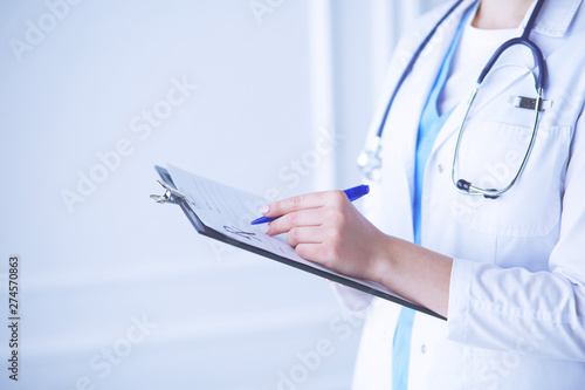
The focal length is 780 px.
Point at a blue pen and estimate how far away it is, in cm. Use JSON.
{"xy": [348, 192], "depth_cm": 79.1}
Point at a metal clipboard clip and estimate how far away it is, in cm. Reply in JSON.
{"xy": [169, 195], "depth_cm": 72.7}
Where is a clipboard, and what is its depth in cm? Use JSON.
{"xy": [282, 259], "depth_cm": 66.9}
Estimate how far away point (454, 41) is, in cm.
98.1
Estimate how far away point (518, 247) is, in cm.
82.0
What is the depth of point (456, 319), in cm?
76.1
